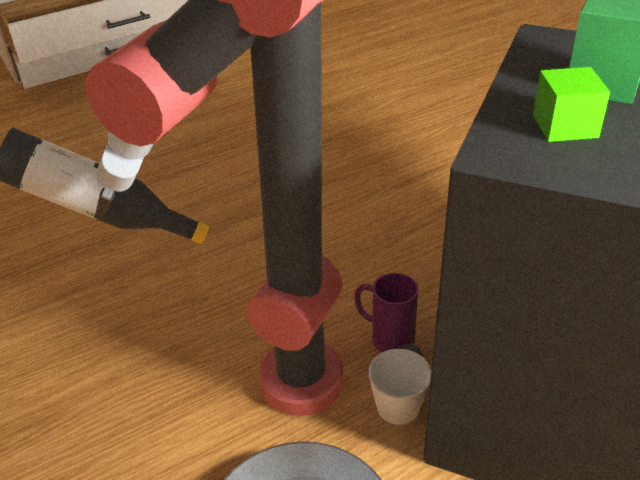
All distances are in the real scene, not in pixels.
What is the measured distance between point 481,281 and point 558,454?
0.902ft

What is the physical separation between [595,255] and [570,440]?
283 mm

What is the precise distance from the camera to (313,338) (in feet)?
3.355

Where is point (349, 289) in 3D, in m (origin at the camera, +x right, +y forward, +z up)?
(0.051, 1.281, -0.086)

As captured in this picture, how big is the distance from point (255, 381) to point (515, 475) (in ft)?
1.325

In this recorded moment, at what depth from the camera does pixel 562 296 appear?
0.742m

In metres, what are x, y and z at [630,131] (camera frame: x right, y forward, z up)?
(0.310, 0.741, 0.108)

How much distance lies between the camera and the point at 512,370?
0.836 meters

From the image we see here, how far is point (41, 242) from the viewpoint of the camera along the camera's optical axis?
4.623 ft

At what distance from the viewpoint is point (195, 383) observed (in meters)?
1.137

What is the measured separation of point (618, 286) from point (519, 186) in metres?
0.140

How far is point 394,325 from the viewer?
1.121 meters

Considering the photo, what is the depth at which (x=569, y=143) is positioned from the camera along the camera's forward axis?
2.391 ft

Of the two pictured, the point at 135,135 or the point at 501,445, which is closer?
the point at 135,135

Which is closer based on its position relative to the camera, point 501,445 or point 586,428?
point 586,428

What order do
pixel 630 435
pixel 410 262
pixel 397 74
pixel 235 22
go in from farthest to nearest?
pixel 397 74, pixel 410 262, pixel 630 435, pixel 235 22

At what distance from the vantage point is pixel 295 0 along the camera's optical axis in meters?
0.668
